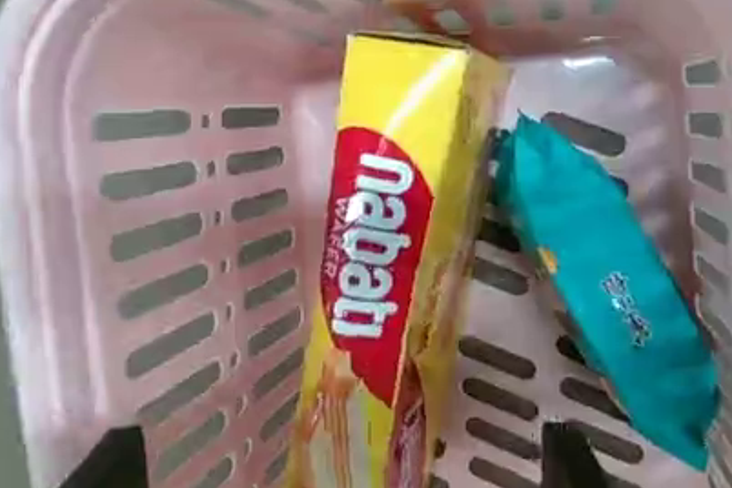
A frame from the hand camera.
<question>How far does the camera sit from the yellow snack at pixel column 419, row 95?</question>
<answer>~201 mm</answer>
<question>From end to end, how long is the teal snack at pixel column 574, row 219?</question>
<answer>~135 mm</answer>
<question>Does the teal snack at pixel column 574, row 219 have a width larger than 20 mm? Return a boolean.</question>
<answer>true</answer>
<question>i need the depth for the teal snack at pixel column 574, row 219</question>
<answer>~240 mm</answer>
